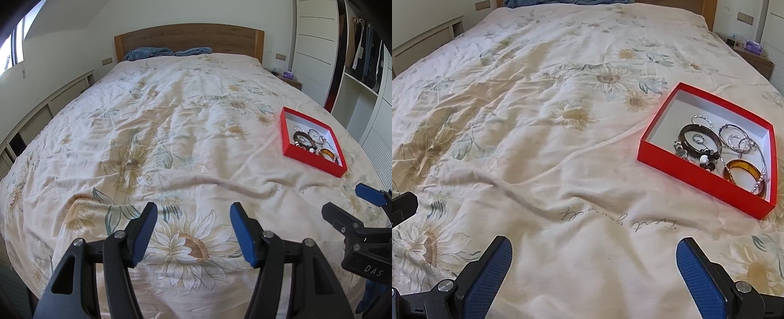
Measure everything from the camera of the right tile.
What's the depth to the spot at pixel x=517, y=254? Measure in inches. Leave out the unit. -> 8.4
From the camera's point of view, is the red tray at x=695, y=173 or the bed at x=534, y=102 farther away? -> bed
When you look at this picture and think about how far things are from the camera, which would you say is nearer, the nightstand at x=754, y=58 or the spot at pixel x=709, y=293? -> spot at pixel x=709, y=293
